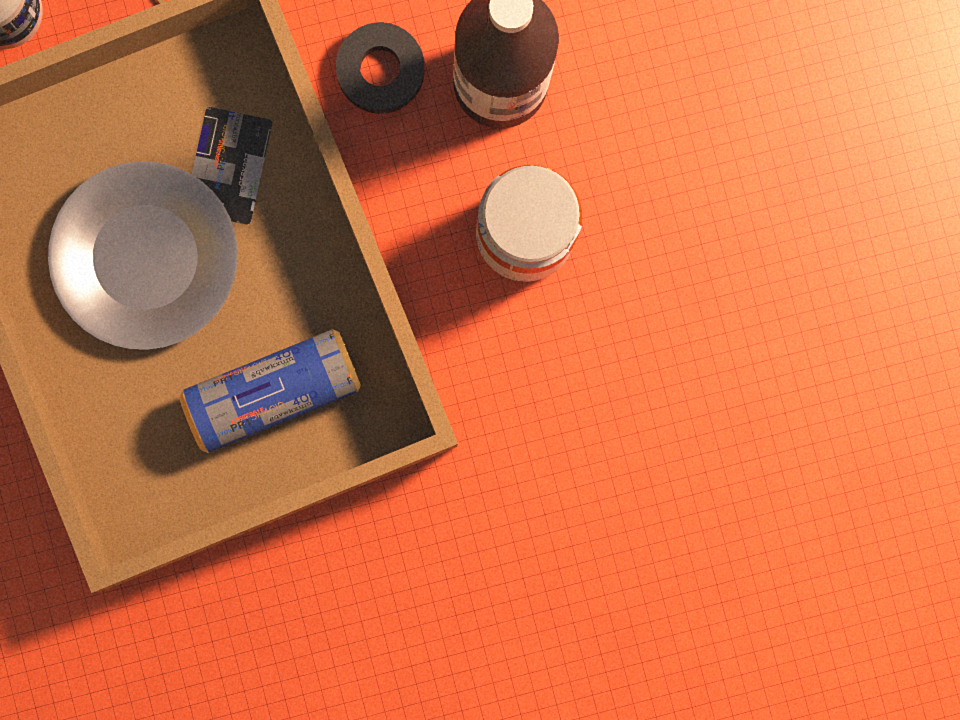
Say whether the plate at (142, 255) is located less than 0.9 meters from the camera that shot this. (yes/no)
no
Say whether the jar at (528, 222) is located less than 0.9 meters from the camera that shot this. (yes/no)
no
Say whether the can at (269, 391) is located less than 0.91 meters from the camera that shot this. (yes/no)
no
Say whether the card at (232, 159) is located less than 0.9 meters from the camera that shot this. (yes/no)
no
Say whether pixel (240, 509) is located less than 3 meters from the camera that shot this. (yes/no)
yes
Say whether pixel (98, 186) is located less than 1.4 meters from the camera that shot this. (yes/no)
no
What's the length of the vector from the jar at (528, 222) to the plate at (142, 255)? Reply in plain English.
Roughly 0.33 meters in a straight line.
